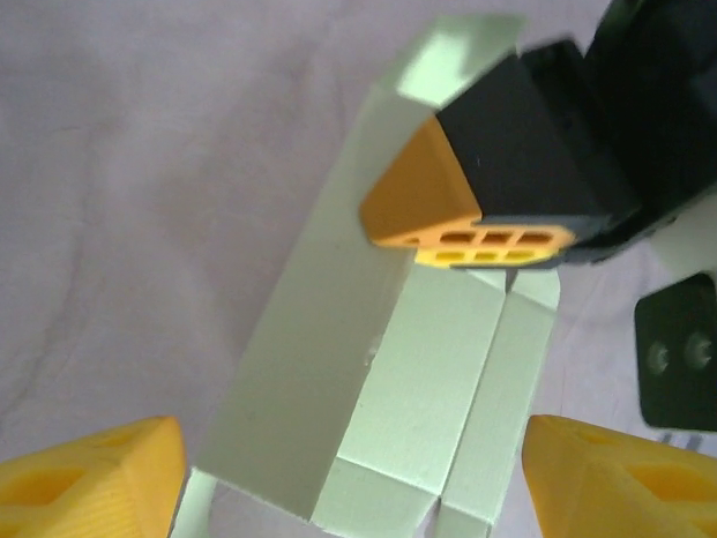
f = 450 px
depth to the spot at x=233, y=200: 0.30 m
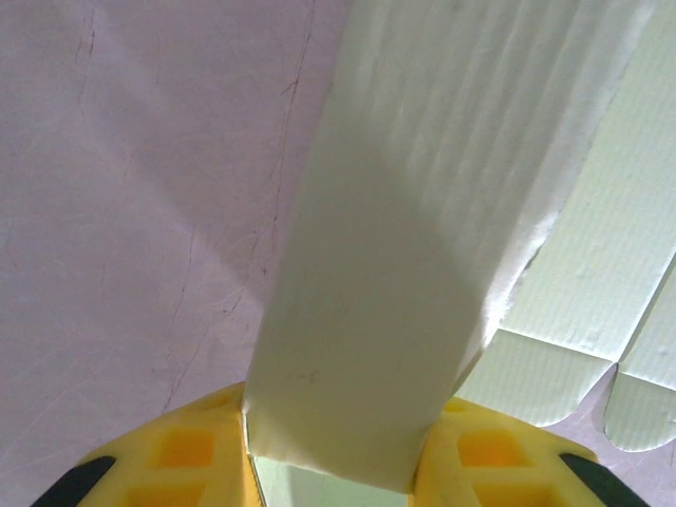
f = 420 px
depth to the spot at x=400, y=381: 0.07 m
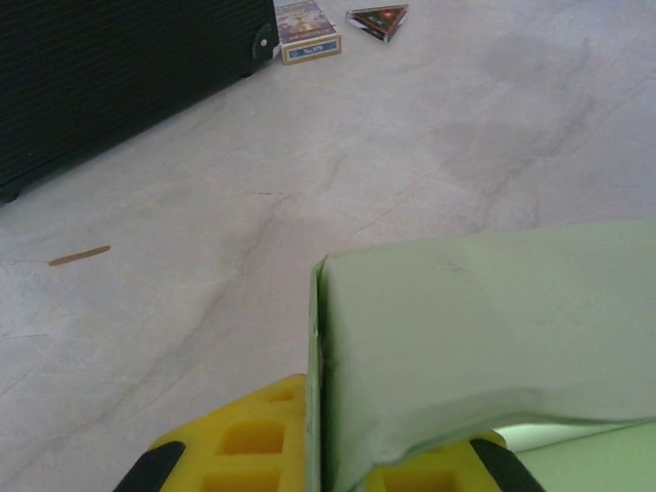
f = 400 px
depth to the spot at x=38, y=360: 0.23 m
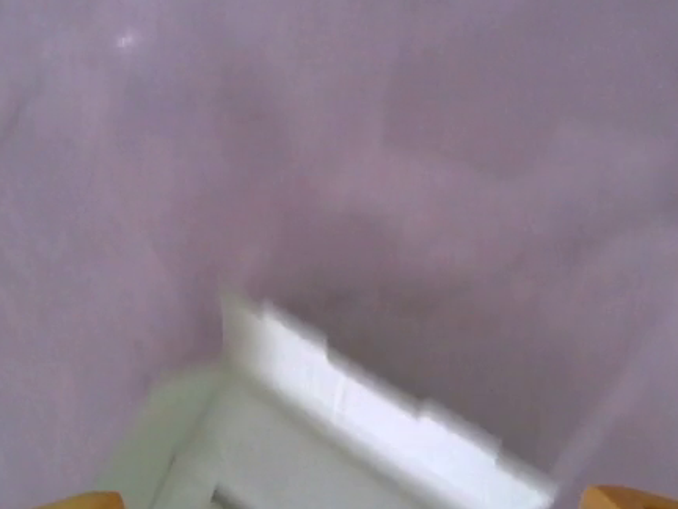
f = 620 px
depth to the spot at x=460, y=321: 0.17 m
